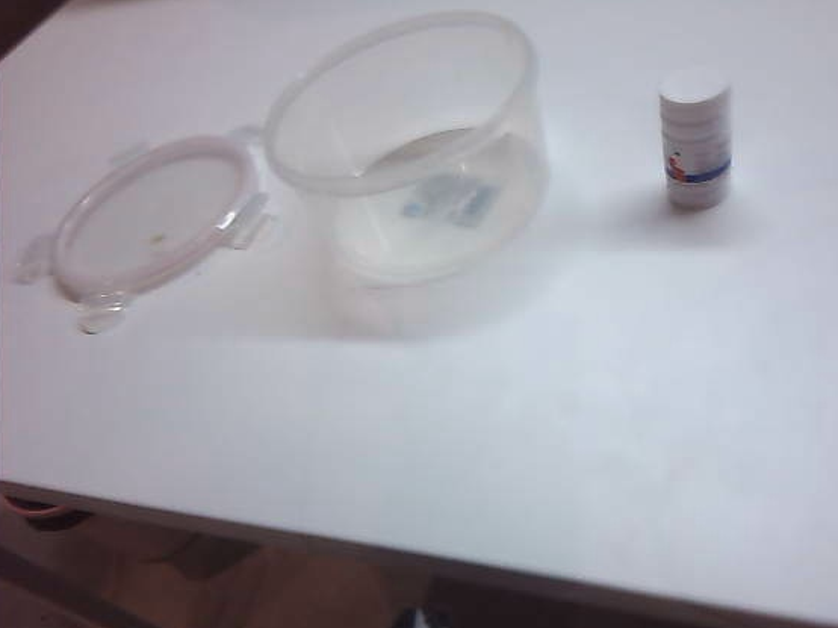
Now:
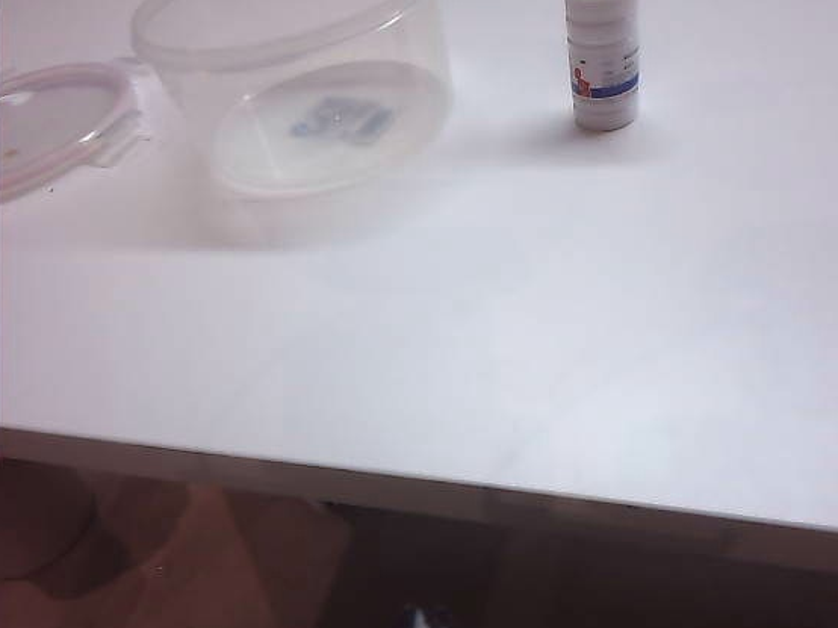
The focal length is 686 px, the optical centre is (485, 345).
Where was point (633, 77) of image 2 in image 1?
[725, 163]
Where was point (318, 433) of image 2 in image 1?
[453, 532]
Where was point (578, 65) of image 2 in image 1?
[673, 156]
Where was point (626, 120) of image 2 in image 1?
[718, 199]
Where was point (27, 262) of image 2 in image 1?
[187, 349]
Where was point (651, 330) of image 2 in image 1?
[749, 437]
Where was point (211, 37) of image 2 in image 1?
[327, 131]
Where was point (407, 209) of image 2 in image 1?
[514, 297]
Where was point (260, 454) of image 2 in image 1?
[406, 550]
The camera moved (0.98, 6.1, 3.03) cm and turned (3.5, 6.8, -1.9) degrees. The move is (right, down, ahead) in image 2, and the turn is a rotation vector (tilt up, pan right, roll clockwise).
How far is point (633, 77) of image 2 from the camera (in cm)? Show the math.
Match in image 1: (725, 163)
Lens distortion: small
Corrected for the turn = (725, 163) rotated by (-3.5, -6.8, 1.9) degrees = (639, 219)
Shift in y = 219 - 77 = 142 px
Pixels from centre = 219 - 345 = -126 px
Depth = (focal length × move down - pixels from centre × move ahead) / shift = (686 × 6.1 - (-126) × 3.03) / 142 = (4184.6 - (-381.78)) / 142 = 4566.38 / 142 = 32.2 cm
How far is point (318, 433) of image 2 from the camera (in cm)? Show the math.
Match in image 1: (453, 532)
Lens distortion: small
Corrected for the turn = (453, 532) rotated by (-3.5, -6.8, 1.9) degrees = (362, 578)
Shift in y = 578 - 433 = 145 px
Pixels from centre = 578 - 345 = 233 px
Depth = (focal length × move down - pixels from centre × move ahead) / shift = (686 × 6.1 - 233 × 3.03) / 145 = (4184.6 - 705.99) / 145 = 3478.61 / 145 = 24.0 cm
